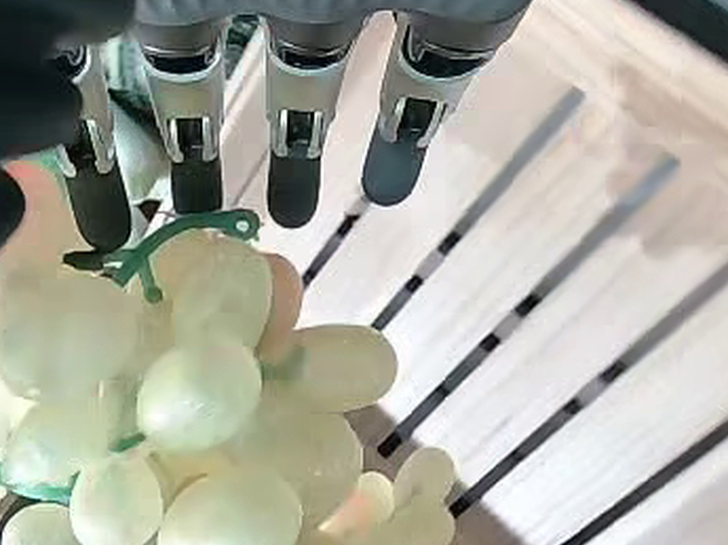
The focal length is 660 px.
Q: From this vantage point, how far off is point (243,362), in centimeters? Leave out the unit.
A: 12.4
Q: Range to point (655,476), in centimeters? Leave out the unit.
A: 49.2
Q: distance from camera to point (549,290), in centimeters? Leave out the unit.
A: 50.7
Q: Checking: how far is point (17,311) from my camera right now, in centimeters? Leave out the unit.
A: 11.8
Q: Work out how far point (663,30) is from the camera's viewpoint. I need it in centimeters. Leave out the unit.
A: 36.7
